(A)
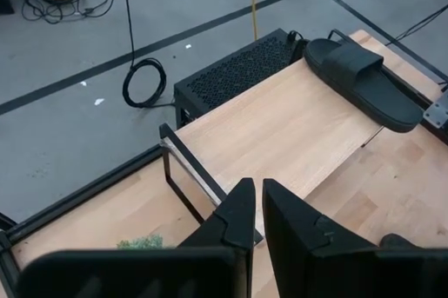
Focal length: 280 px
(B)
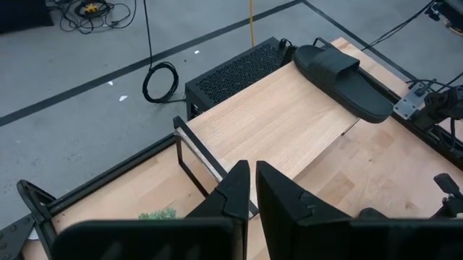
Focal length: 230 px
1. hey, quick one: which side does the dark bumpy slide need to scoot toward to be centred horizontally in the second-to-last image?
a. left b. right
a. left
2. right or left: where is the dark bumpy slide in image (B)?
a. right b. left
a. right
